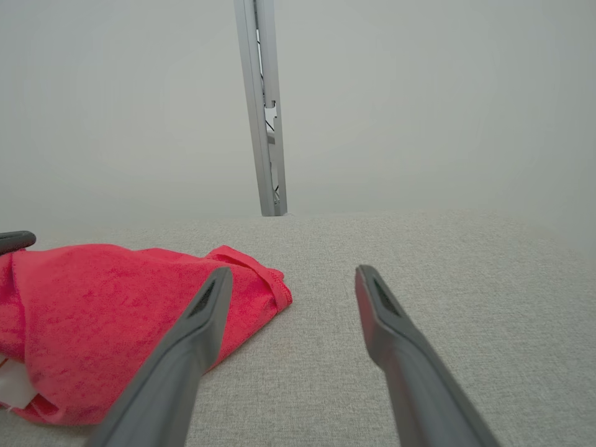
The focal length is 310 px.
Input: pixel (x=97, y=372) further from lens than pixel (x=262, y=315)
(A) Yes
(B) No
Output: B
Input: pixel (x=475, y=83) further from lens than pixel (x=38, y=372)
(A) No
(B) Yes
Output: B
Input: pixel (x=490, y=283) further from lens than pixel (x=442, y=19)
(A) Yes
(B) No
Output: B
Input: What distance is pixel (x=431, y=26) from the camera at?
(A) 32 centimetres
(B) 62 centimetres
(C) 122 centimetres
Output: B
